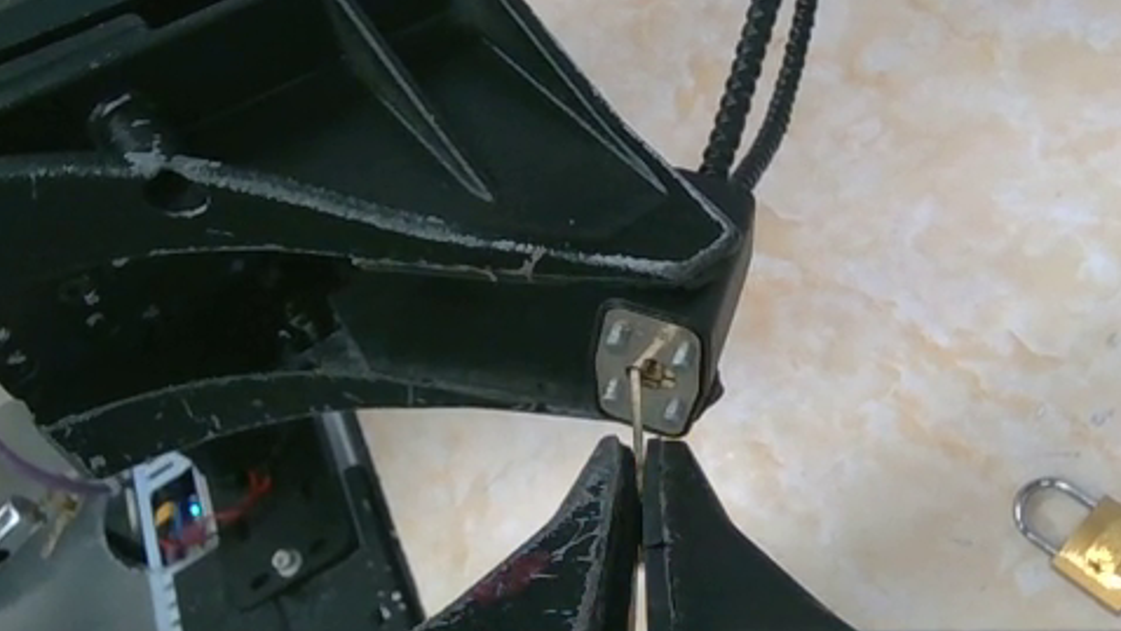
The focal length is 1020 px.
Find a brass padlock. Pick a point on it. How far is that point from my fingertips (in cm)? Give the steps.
Where the fingertips would meet: at (648, 461), depth ≈ 14.9 cm
Brass padlock: at (1112, 550), depth ≈ 39.6 cm
Ahead = object depth - fingertip depth = 39.6 - 14.9 = 24.7 cm
Right of the fingertips ≈ 17.5 cm
Down from the fingertips ≈ 6.9 cm
Total distance = √(ahead² + right² + down²) = √(24.7² + 17.5² + 6.9²) = 31.0 cm
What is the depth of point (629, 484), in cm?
12.5
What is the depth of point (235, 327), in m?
0.19
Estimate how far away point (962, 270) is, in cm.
49.0
